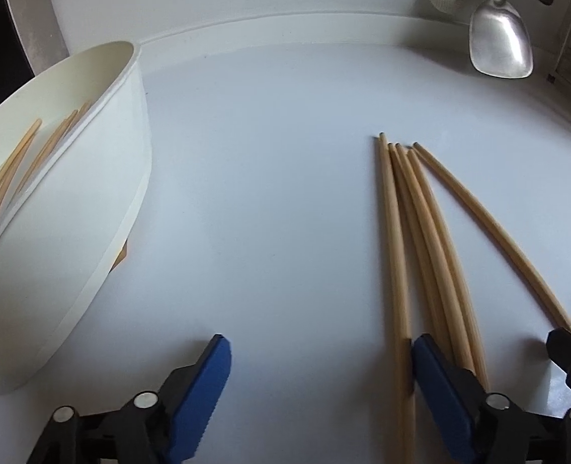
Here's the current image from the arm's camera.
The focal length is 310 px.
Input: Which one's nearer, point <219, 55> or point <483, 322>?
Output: point <483, 322>
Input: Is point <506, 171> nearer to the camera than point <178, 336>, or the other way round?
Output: point <178, 336>
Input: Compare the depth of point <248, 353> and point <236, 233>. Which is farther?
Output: point <236, 233>
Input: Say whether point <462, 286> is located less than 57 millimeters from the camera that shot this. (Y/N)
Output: N
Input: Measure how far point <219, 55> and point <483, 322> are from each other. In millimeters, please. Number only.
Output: 370
